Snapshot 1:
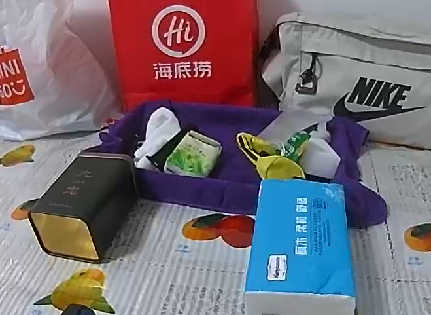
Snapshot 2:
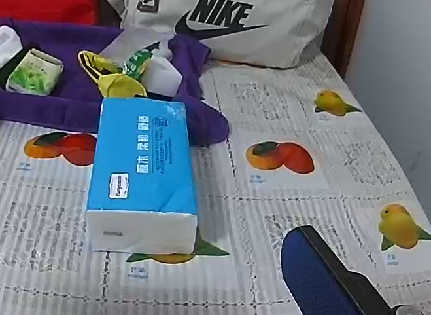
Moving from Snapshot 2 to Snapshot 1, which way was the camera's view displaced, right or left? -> left
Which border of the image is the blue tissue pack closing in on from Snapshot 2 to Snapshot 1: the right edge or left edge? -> right edge
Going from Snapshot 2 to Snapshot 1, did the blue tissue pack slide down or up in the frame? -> down
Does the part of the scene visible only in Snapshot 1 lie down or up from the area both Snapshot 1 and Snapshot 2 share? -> up
